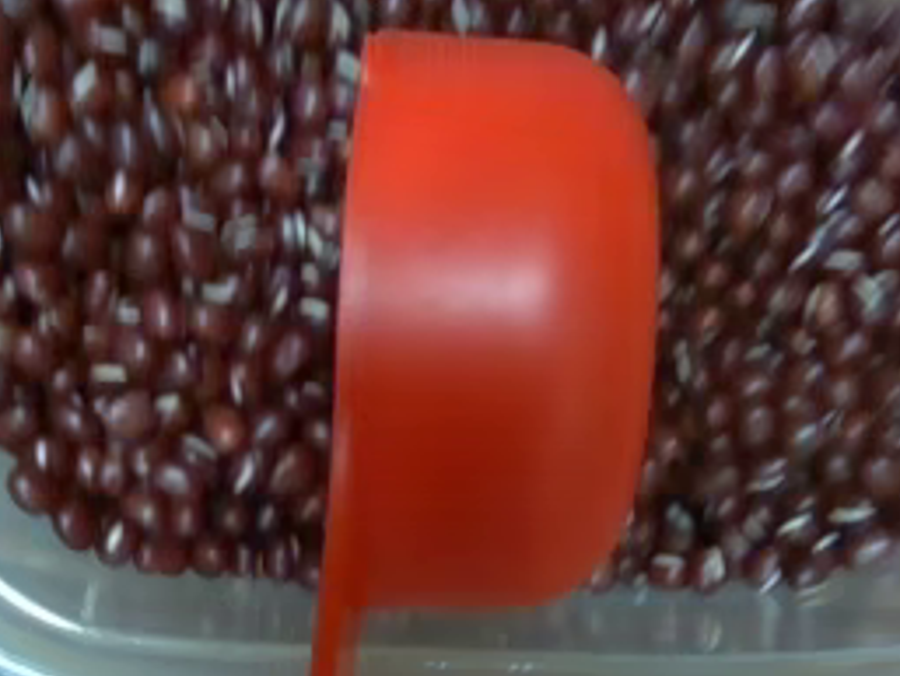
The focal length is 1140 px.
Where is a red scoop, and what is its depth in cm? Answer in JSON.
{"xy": [495, 299], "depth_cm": 9.9}
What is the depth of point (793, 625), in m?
0.20
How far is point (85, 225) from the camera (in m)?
0.15
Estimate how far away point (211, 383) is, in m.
0.15
